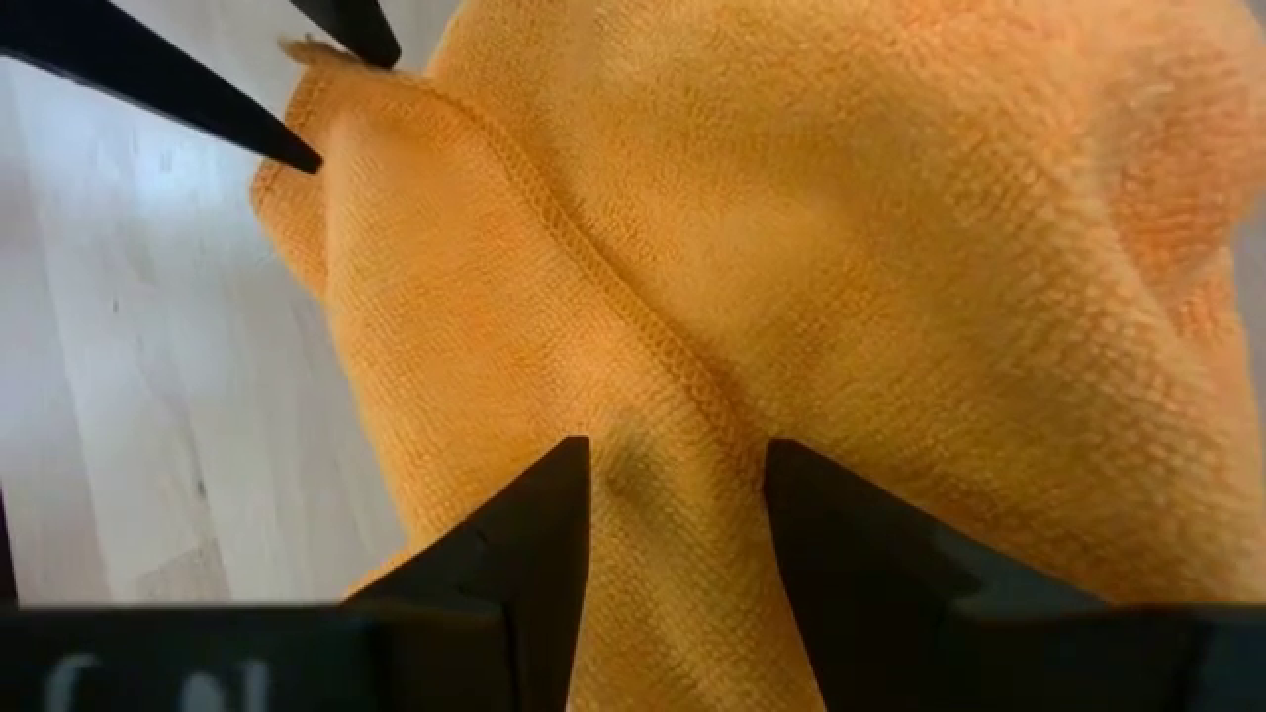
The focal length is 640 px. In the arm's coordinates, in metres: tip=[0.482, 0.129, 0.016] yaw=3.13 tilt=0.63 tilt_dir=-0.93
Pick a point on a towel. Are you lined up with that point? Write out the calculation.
Towel: pixel (663, 445)
Where the gripper would land if it went straight down: (705, 465)
Offset right in the picture ≈ -0.007 m
Offset up in the picture ≈ 0.004 m
Picture right, in the arm's axes = (cos(yaw), sin(yaw)) = (cos(3.13), sin(3.13)) = (-1.000, 0.012)
Picture up, in the arm's axes = (-sin(yaw), cos(yaw)) = (-0.012, -1.000)
Move = offset right · picture right + offset up · picture up = -0.007 · (-1.000, 0.012) + 0.004 · (-0.012, -1.000) = (0.007, -0.004) m
Target = tip + move = (0.482, 0.129) + (0.007, -0.004) = (0.489, 0.125) m
Length of the move = √(0.007² + (-0.004)²) = 0.008 m
Lined up (within 0.02 m)? 0.008 < 0.02, so yes
